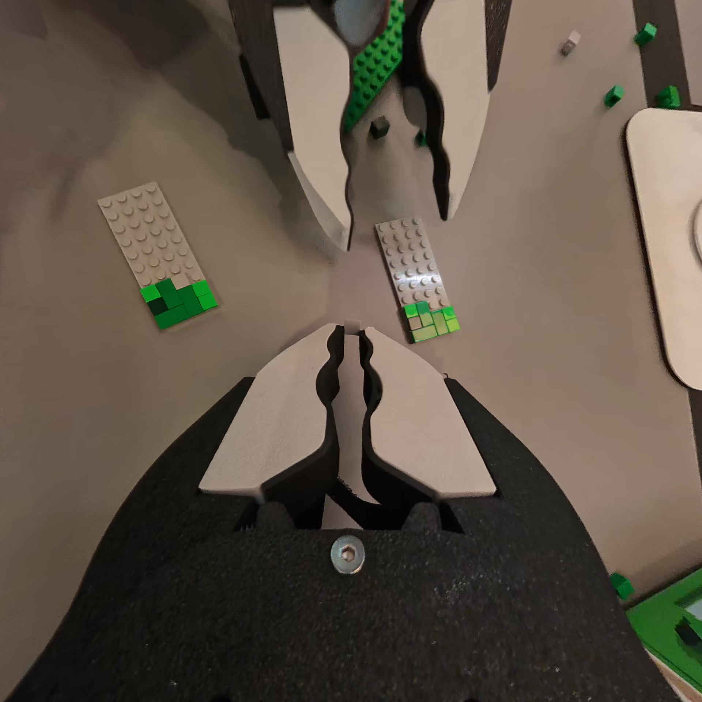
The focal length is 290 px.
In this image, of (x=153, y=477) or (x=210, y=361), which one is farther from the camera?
(x=210, y=361)

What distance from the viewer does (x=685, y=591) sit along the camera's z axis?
0.623 feet

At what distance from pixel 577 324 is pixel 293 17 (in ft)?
0.768

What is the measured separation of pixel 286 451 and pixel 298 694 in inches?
1.58

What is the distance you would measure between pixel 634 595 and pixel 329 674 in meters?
0.277

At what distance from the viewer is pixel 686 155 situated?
23.9cm

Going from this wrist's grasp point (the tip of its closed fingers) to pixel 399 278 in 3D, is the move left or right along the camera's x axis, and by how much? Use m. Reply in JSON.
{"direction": "right", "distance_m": 0.031}

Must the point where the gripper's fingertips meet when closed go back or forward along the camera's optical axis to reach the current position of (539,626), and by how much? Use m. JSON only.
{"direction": "back", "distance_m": 0.101}

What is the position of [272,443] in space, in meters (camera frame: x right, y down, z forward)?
(-0.019, 0.023, 0.073)

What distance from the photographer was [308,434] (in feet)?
0.247

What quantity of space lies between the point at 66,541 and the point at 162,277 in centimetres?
14.1

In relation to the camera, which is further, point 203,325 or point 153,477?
point 203,325

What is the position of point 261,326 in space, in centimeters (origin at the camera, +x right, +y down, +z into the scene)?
(-5.3, -1.5, 17.4)

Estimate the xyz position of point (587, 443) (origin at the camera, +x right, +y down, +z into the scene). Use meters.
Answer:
(0.163, 0.064, 0.203)

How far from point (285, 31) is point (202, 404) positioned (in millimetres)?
166

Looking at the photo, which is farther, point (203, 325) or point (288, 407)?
point (203, 325)

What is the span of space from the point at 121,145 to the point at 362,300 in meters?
0.165

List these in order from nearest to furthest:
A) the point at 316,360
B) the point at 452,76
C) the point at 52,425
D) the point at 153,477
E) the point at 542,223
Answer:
the point at 153,477
the point at 316,360
the point at 452,76
the point at 52,425
the point at 542,223

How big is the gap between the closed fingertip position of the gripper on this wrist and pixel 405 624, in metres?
0.113

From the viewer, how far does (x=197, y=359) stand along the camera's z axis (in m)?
0.166

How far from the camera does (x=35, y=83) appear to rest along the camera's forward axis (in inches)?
6.49

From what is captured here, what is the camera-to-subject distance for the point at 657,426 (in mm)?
214

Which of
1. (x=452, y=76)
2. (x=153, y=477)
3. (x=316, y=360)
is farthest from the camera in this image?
(x=452, y=76)

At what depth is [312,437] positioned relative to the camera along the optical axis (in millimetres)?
74

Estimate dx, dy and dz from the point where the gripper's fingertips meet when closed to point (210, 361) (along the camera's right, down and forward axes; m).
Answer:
(-0.080, 0.015, 0.023)

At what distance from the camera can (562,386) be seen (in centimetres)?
20.4

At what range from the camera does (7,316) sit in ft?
0.498
